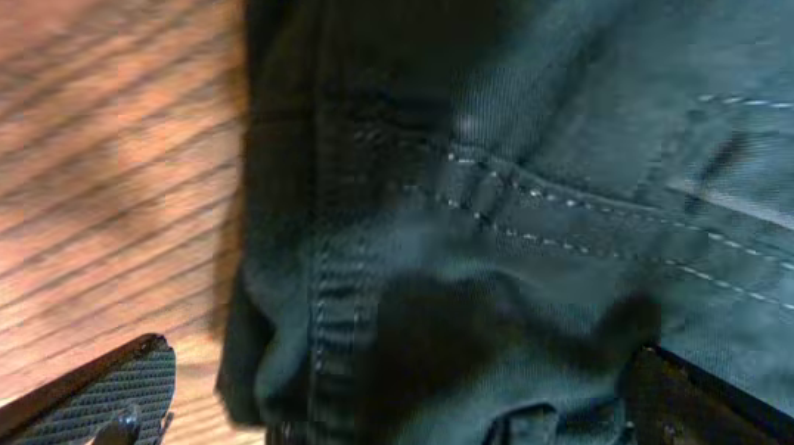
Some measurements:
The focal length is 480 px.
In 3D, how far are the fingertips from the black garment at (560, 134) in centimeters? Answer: From the fingertips, the distance to the black garment at (560, 134) comes to 5.7cm.
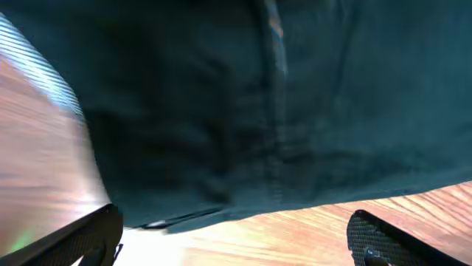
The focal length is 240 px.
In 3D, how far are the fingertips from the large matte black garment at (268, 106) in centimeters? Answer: From the fingertips, the distance to the large matte black garment at (268, 106) comes to 8.6cm.
